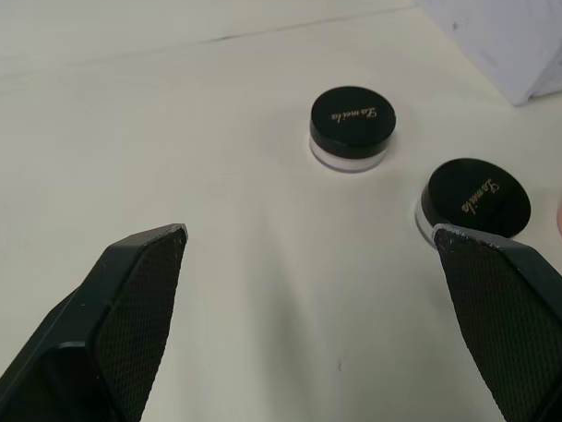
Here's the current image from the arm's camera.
| pixel (550, 247) depth | 0.201m. |
| pixel (226, 337) distance from viewpoint | 0.178m. |
| deeper object, pixel (122, 379) vs pixel (422, 214) | Pixel (422, 214). |
| nearest pick (pixel (305, 258), pixel (532, 278)) | Pixel (532, 278). |
| sensor-to-pixel (318, 106) distance | 0.225m. |
| Euclidean distance pixel (318, 106) to pixel (422, 214) | 0.090m. |
